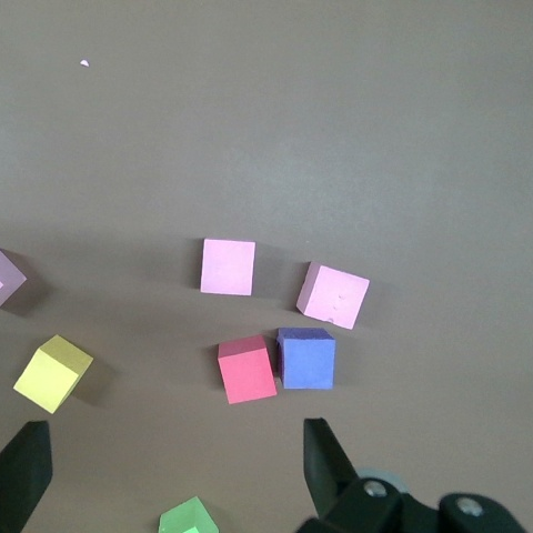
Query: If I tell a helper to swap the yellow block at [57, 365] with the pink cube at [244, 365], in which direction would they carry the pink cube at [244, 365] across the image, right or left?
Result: left
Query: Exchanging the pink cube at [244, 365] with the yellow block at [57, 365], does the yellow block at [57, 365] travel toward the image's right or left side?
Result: right
